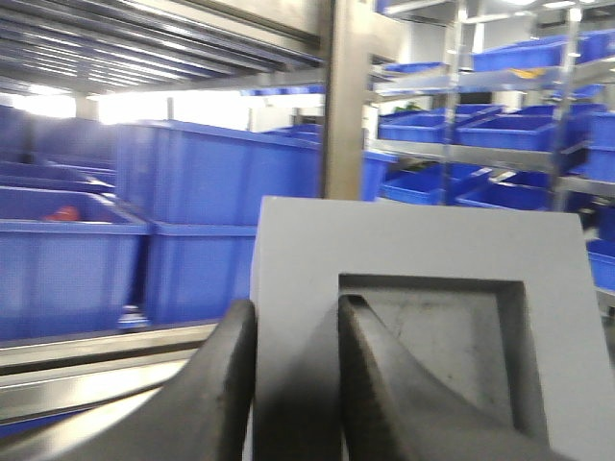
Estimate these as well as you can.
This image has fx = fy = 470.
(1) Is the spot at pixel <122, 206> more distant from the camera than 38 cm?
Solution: Yes
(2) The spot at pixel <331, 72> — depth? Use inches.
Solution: Around 29.5 in
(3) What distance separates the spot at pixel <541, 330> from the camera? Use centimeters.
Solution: Around 12.5 cm
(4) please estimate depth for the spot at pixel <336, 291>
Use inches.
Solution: Around 4.8 in
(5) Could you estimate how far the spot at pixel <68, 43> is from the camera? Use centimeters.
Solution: Around 91.3 cm
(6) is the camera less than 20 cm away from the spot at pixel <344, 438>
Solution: Yes
